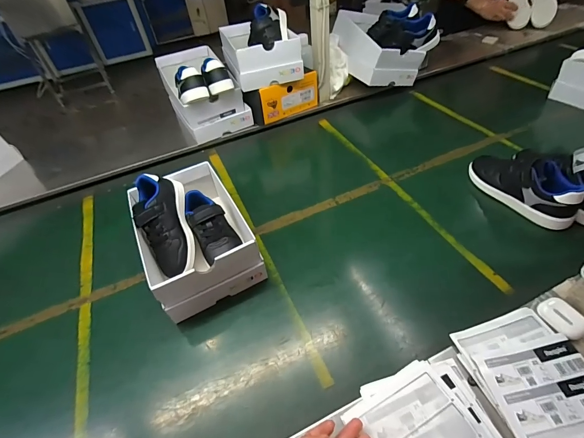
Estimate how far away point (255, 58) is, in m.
0.894
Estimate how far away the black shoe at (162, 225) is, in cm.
59.7
